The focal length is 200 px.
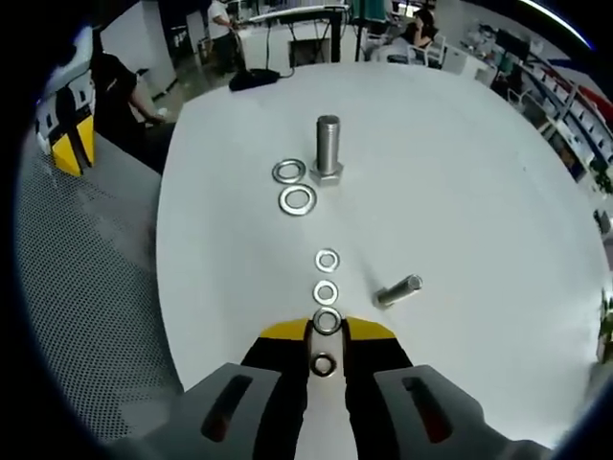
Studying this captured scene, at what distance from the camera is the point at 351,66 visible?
39.8 cm

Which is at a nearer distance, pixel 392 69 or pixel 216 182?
pixel 216 182

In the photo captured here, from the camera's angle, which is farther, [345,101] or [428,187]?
[345,101]

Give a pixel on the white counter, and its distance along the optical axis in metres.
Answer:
(460, 172), 0.215 metres

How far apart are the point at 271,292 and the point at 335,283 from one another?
51 millimetres

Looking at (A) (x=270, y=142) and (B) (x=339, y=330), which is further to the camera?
(A) (x=270, y=142)

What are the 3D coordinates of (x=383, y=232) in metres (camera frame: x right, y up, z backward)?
(0.056, -0.002, -0.175)

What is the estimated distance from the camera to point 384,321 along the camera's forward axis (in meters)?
0.140

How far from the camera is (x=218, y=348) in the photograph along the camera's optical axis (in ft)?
0.418

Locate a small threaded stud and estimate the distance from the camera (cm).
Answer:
(397, 291), 11.1 cm

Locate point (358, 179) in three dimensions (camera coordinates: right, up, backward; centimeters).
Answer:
(3.9, 5.2, -20.3)

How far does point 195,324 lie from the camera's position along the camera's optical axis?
13.5 cm

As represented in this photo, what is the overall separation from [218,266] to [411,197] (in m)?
0.197

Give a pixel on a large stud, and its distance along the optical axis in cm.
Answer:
[328,147], 16.2 cm

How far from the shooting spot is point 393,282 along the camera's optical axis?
0.154 metres

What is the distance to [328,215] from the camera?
183 millimetres

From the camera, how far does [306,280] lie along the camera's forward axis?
0.156 metres

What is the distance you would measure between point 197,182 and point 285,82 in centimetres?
29.0

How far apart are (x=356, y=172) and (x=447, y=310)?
163 millimetres

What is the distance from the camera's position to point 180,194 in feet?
0.657
